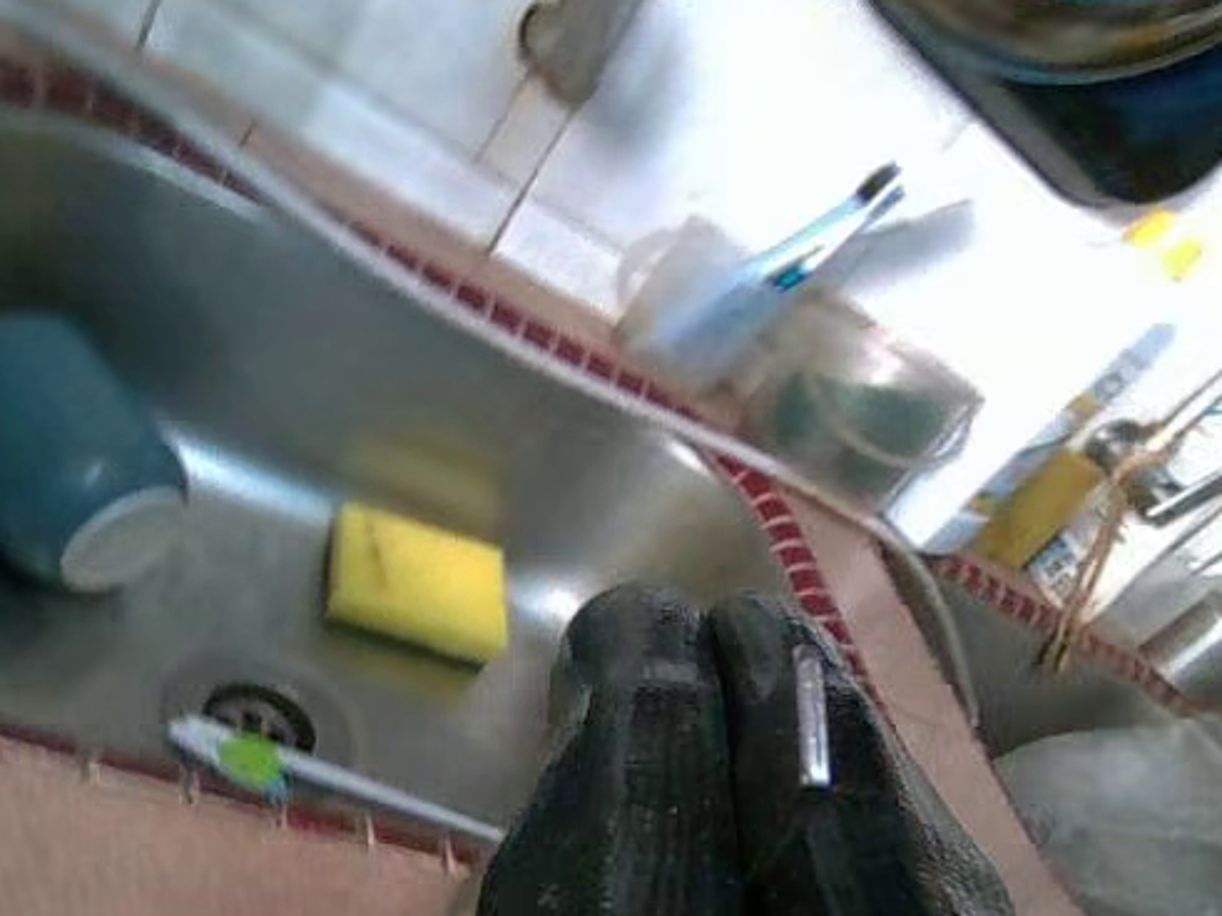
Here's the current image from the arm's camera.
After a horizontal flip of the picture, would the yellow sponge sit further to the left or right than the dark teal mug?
left
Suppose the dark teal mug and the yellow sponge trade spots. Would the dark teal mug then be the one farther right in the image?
yes
